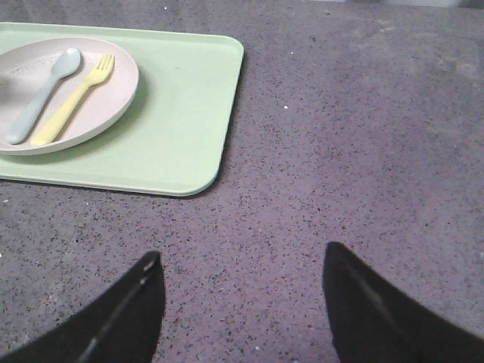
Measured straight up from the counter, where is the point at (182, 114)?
0.0 centimetres
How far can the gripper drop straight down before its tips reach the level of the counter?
17.6 centimetres
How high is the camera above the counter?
28.7 centimetres
